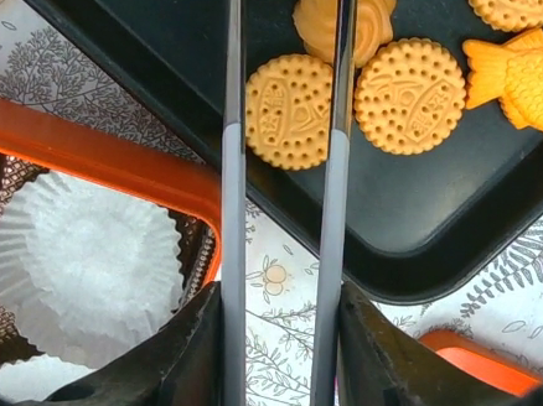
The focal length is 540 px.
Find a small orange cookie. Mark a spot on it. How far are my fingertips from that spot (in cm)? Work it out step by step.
Where the fingertips would meet: at (281, 291), depth ≈ 14.9 cm
Small orange cookie: at (412, 82), depth ≈ 22.4 cm
Forward = object depth - fingertip depth = 22.4 - 14.9 = 7.5 cm
Right of the fingertips ≈ 5.4 cm
Down from the fingertips ≈ -7.8 cm
Straight-line distance = √(forward² + right² + down²) = √(7.5² + 5.4² + (-7.8)²) = 12.1 cm
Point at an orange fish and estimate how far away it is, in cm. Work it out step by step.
Position in the image: (528, 73)
Edge pixels: (530, 30), (536, 128)
Span in the image = √((536 - 530)² + (128 - 30)²) = 98 px
True span ≈ 4.1 cm
Distance = focal length × true span / span in the image = 540 × 4.1 / 98 = 22.6 cm
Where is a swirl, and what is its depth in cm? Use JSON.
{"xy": [316, 5], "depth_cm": 21.4}
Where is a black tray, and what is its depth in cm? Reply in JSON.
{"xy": [444, 203], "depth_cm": 25.6}
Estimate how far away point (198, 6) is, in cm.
22.3
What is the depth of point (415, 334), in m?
0.280
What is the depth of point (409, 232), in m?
0.260
